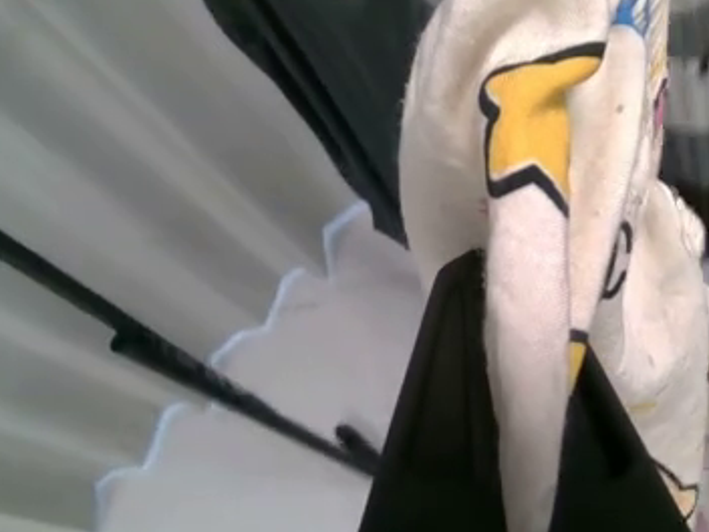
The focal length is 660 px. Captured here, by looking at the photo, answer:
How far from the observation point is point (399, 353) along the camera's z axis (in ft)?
4.60

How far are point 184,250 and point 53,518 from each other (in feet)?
2.07

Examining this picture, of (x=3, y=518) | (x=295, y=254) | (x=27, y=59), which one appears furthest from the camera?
(x=295, y=254)

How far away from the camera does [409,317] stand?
1.43 meters

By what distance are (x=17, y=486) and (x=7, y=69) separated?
2.684ft

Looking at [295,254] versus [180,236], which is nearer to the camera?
[180,236]

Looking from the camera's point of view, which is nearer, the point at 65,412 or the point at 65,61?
the point at 65,61

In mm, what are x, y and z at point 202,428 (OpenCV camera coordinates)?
(-342, 374, 1534)

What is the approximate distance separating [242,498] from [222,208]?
24.15 inches

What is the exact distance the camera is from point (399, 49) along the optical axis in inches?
26.51

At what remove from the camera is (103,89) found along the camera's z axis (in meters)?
1.17

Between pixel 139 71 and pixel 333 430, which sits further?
pixel 333 430

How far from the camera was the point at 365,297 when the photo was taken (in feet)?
5.01

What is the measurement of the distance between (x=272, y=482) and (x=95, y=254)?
0.58 metres

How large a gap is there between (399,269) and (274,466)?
1.690 ft

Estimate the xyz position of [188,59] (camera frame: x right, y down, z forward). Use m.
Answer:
(-0.293, -0.370, 1.235)

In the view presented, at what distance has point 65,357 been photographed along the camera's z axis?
53.16 inches

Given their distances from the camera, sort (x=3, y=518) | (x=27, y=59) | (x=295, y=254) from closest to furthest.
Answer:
(x=27, y=59) < (x=3, y=518) < (x=295, y=254)

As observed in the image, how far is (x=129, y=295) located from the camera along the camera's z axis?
1.39 m

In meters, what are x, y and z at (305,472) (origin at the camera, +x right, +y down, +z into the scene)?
(-0.099, 0.431, 1.364)

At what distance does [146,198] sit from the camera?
1307mm

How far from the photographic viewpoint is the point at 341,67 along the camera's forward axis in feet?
2.30

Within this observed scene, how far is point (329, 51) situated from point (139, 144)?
0.67m
